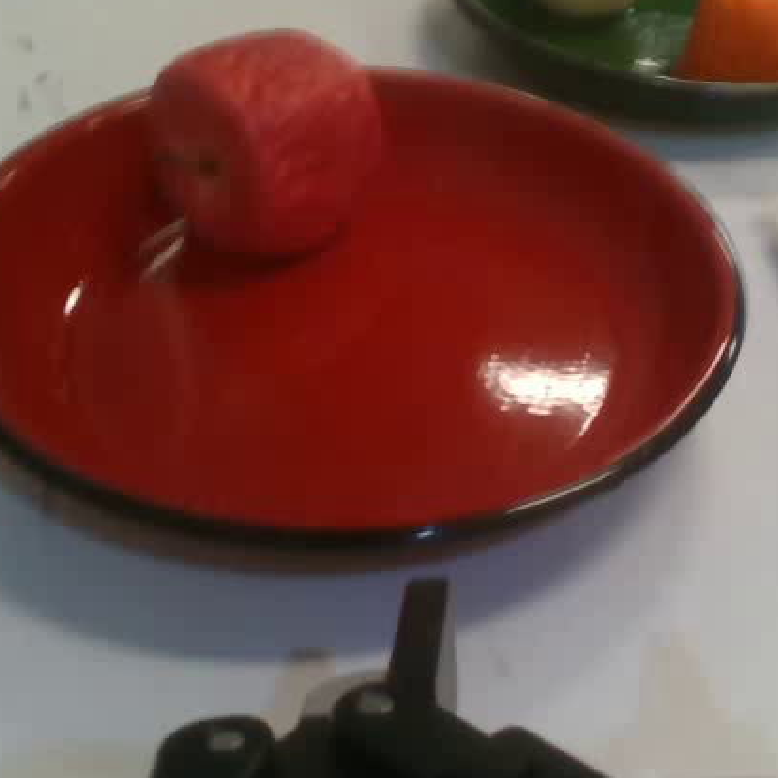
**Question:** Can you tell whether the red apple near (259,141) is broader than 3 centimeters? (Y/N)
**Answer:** Y.

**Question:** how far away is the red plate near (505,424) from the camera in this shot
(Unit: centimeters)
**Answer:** 35.2 centimeters.

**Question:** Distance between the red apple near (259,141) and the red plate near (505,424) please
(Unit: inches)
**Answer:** 4.7 inches.

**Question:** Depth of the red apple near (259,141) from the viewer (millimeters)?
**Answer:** 365 millimeters.

